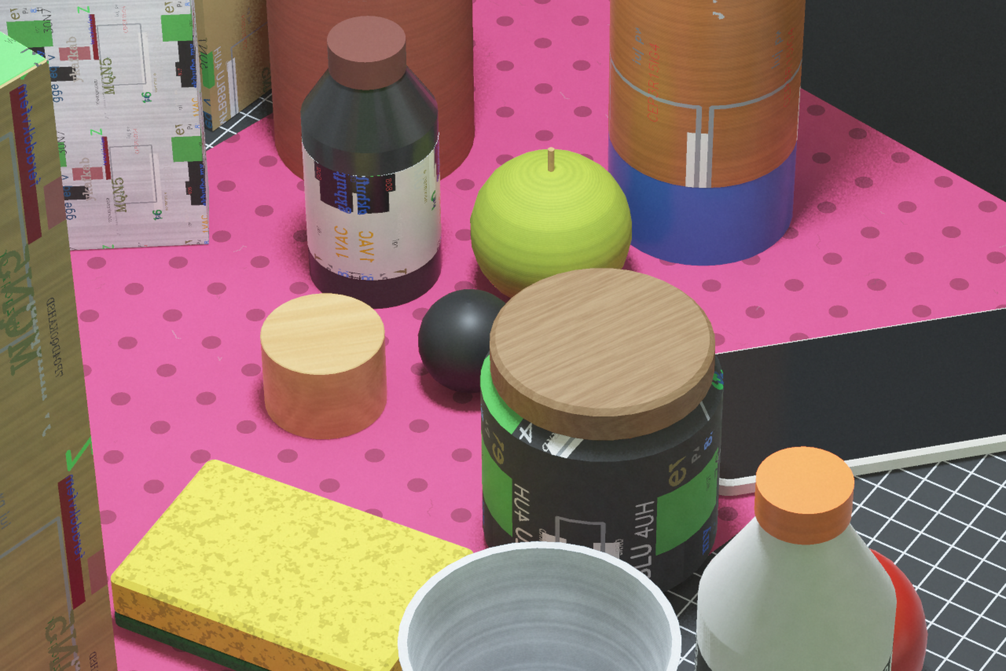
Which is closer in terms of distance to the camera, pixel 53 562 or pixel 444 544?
pixel 53 562

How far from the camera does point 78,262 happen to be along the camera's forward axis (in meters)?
1.42

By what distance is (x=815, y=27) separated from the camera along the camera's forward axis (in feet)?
5.73

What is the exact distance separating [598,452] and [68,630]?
0.19m

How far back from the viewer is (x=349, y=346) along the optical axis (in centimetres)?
132.7

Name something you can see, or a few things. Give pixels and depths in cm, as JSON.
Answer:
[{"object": "bottle", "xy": [797, 579], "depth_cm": 108.0}]

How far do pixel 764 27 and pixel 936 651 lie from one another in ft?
0.83

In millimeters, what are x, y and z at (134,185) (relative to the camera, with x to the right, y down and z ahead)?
(-147, -60, 1404)

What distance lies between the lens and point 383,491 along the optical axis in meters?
1.32

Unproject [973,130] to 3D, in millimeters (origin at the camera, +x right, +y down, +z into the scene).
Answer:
(230, -101, 1724)

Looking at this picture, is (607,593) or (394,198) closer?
(607,593)

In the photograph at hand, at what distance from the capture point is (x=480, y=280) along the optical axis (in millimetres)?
1408

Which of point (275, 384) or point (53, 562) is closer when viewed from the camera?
point (53, 562)

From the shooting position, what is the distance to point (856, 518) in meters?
1.30

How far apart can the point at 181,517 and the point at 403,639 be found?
16.1 cm

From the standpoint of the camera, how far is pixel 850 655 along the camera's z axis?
1.09 meters

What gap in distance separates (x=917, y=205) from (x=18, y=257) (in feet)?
1.58

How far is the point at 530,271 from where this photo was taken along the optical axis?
136.1 centimetres
